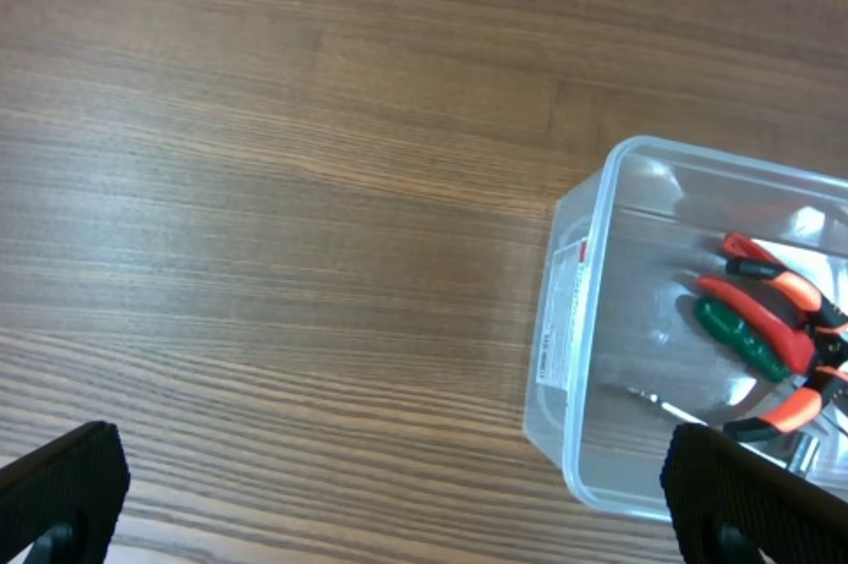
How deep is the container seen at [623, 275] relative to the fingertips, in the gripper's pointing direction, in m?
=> 0.263
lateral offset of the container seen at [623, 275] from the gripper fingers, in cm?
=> 14.8 to the right
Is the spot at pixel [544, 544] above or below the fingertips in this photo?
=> below
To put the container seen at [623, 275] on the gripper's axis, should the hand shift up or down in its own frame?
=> down
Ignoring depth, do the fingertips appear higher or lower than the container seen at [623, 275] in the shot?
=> lower
